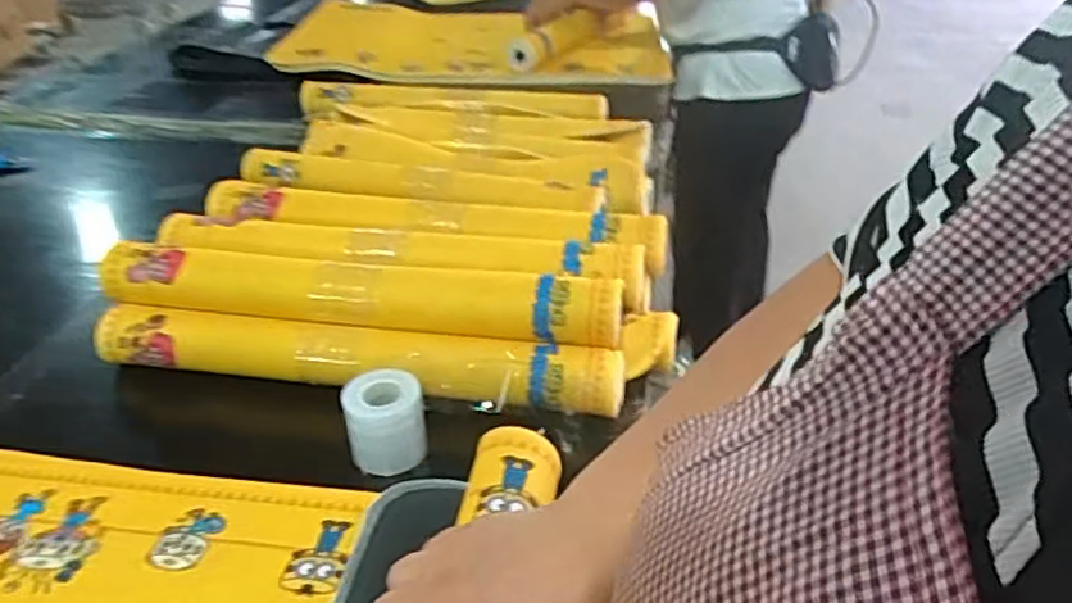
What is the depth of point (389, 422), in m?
0.630
